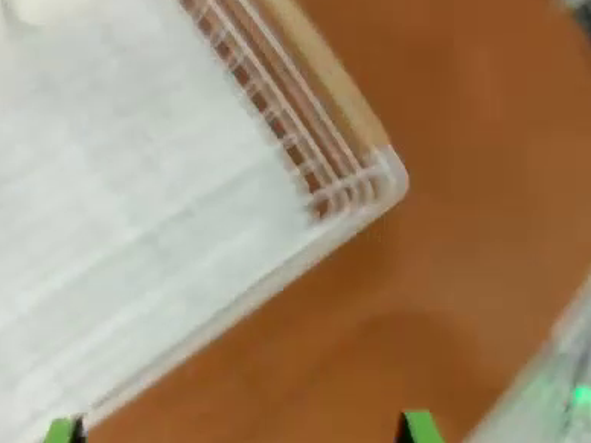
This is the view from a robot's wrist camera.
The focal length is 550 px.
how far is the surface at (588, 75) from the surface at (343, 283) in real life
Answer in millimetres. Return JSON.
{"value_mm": 538}
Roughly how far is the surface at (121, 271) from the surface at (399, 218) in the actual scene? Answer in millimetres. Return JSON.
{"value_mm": 253}
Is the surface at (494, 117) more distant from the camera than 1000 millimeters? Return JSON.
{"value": false}
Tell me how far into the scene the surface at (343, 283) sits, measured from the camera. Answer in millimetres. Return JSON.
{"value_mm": 459}
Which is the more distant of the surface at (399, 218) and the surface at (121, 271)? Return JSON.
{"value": "surface at (399, 218)"}
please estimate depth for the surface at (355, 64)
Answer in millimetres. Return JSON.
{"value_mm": 516}
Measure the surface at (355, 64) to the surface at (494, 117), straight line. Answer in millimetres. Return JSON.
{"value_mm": 184}
